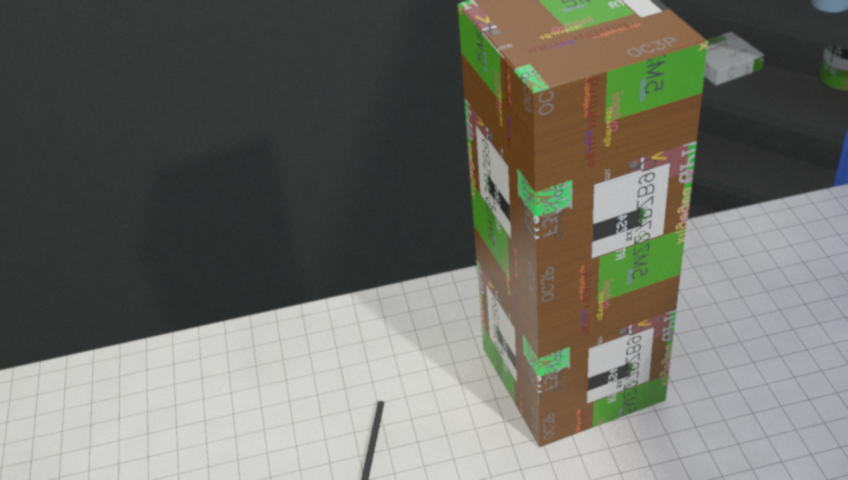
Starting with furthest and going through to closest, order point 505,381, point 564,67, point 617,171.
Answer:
point 505,381 > point 617,171 > point 564,67

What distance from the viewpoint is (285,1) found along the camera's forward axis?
0.794m

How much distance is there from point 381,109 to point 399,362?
15.76 inches

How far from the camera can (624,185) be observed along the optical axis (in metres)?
0.385

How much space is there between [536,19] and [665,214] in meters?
0.096

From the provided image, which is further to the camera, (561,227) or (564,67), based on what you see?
(561,227)

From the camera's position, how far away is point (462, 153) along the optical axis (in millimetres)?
932

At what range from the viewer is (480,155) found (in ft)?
1.385

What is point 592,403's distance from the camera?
468 millimetres

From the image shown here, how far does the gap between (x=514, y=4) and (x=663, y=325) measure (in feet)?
0.533

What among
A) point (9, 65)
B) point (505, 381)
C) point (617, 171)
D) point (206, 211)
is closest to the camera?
point (617, 171)

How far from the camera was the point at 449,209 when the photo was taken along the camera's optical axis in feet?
3.194

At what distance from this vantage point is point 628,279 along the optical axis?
42.1cm

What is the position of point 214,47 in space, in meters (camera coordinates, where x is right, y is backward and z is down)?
(-0.169, -0.807, -0.156)

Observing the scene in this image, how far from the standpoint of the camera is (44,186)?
856 millimetres

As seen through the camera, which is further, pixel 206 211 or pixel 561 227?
pixel 206 211

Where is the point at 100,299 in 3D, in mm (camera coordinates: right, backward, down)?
(-308, -951, 57)

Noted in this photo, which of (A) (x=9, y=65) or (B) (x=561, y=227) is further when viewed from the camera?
(A) (x=9, y=65)

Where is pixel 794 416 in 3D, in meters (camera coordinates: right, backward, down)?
(0.177, -0.477, 0.084)

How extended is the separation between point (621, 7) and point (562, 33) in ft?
0.092

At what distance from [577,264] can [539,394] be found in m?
0.076

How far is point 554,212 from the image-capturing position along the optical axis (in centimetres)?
38.0

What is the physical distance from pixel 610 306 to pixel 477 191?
0.077 meters
